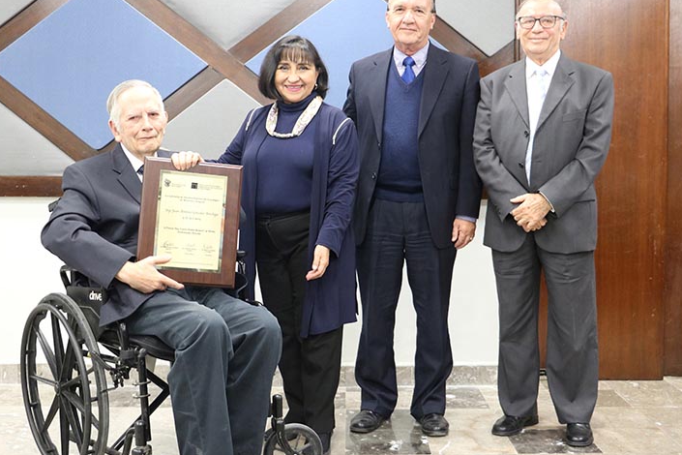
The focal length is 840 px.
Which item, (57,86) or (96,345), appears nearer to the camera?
(96,345)

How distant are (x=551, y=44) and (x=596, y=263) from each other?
1.16 meters

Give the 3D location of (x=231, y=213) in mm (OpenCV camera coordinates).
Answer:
(-326, -42, 2500)

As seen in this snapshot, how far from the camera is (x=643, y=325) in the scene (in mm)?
3715

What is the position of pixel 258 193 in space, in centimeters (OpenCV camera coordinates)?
(-27, -11, 278)

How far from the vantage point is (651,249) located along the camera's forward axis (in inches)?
145

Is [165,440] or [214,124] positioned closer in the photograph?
[165,440]

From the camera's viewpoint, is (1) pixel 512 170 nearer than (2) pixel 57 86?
Yes

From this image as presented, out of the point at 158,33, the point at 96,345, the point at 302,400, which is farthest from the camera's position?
the point at 158,33

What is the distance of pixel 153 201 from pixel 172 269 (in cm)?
21

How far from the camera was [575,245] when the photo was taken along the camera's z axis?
2.91m

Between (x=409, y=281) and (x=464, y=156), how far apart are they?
0.50m

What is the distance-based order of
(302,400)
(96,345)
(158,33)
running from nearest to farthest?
(96,345), (302,400), (158,33)

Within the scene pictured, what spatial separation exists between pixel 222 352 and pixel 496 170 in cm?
120

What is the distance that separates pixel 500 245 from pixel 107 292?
1.38 m

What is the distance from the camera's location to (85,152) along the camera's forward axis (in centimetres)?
364

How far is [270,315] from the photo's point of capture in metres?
2.49

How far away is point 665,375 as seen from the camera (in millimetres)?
3843

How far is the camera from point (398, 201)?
304cm

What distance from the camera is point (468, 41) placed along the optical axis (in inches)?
142

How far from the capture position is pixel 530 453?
9.40ft

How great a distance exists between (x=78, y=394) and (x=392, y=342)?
1.15 metres

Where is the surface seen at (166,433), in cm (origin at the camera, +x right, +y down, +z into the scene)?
(-64, 76, 310)
